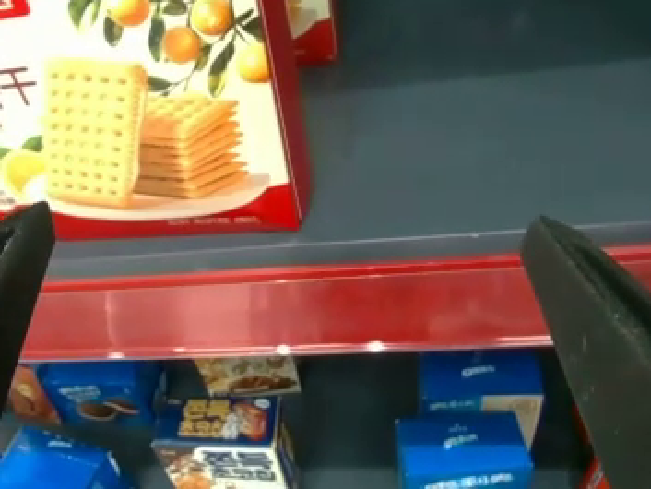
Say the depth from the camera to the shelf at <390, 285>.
about 25.1 centimeters
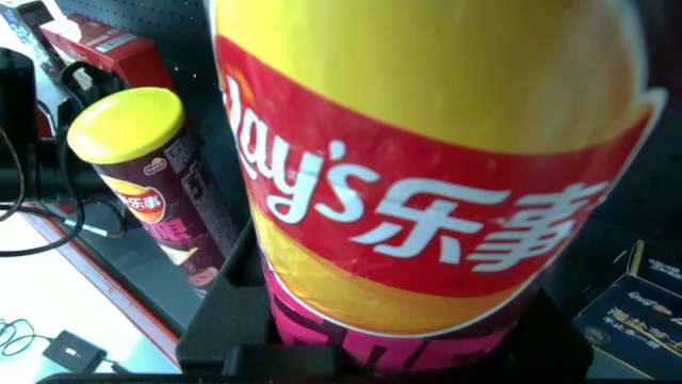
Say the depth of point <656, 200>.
about 28.1 centimeters
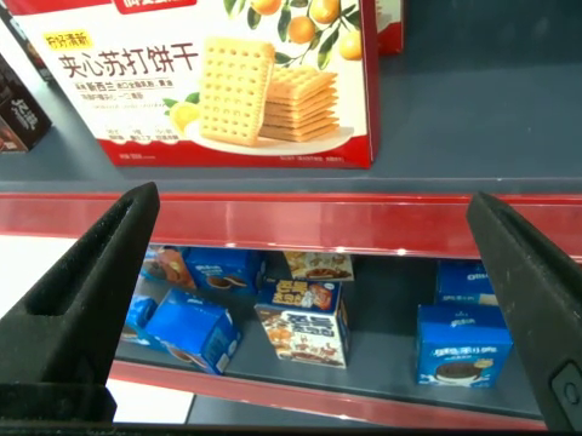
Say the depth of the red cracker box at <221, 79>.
about 22.0 centimeters
